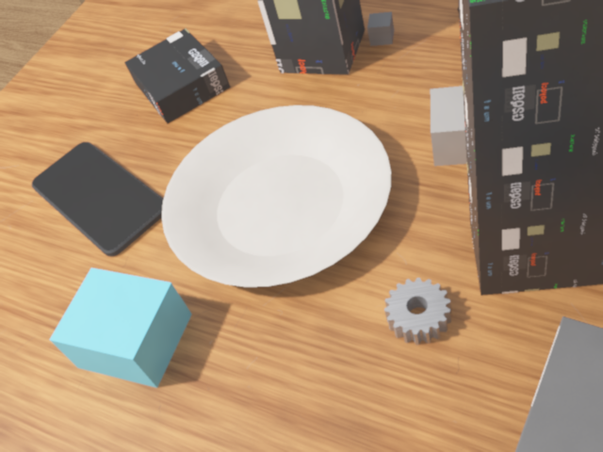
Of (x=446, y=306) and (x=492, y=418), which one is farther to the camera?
(x=446, y=306)

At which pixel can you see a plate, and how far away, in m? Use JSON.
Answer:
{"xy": [276, 196], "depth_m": 0.593}

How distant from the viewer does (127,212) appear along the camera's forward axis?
0.614 meters

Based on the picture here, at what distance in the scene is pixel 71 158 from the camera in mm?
674

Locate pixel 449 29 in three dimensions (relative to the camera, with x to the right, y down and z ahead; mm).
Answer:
(143, -189, 682)

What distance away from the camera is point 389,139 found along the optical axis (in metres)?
0.610

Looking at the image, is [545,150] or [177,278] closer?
[545,150]

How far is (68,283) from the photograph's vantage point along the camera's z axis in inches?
23.20

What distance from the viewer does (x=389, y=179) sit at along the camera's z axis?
0.551 m

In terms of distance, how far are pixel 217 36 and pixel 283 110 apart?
181 mm

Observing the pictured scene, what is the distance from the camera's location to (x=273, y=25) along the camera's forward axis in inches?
25.59

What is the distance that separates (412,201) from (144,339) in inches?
9.14

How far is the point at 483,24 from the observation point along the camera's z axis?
32.0 centimetres

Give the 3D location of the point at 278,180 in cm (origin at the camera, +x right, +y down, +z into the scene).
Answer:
(-2.0, -3.9, 60.4)

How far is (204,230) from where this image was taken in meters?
0.581

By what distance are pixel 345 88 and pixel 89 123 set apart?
0.262m

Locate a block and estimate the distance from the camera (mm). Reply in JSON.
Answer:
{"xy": [122, 326], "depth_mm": 495}

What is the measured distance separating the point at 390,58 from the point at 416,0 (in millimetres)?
90

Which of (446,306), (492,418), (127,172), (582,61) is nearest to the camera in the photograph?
(582,61)
